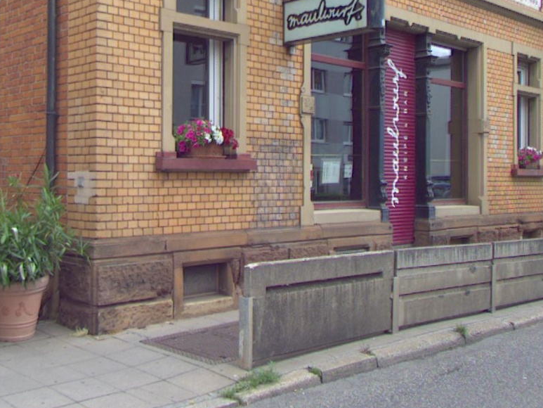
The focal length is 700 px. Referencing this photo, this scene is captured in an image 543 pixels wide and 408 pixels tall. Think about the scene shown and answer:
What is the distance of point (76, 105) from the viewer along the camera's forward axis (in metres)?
6.74

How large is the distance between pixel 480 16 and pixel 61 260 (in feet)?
28.0

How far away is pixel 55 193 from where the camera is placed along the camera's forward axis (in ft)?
21.7

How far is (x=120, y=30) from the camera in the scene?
21.7 feet

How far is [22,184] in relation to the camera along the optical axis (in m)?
7.46

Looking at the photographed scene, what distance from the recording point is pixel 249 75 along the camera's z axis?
8046mm

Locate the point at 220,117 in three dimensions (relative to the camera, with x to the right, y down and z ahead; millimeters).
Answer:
(-600, -957, 8052)

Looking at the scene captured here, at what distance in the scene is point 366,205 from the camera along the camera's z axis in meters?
10.2

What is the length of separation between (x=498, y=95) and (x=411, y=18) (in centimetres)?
295

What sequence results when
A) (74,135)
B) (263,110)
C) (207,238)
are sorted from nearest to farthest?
1. (74,135)
2. (207,238)
3. (263,110)

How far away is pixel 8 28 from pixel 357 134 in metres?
5.18

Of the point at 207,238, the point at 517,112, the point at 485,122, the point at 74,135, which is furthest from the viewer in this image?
the point at 517,112

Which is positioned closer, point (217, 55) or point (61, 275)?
point (61, 275)

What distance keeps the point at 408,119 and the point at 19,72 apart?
6.01 meters

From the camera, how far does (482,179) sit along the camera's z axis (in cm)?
1255

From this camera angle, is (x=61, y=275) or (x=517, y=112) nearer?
(x=61, y=275)

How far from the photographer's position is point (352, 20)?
7855 mm

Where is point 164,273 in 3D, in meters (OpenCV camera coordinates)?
(-1.09, 0.68, 7.03)

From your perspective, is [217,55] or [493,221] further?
[493,221]

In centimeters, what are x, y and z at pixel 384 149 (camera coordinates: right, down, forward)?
(154, -75, 1023)

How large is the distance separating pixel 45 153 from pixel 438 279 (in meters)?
4.34

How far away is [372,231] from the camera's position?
32.4 feet

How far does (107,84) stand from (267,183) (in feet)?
8.13
